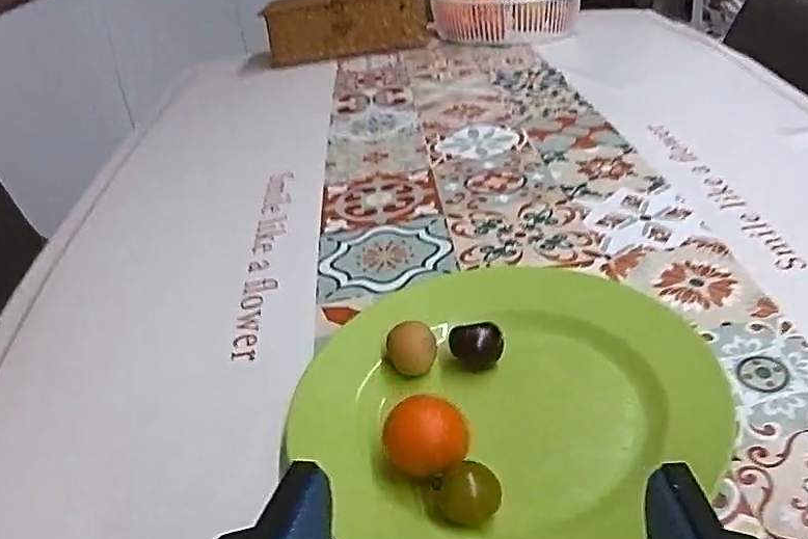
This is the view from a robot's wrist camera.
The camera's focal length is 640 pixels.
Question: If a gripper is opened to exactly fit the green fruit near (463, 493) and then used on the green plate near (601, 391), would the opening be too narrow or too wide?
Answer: too narrow

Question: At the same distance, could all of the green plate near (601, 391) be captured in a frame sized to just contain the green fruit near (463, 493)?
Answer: no

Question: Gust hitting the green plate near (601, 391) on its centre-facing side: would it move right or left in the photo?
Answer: right

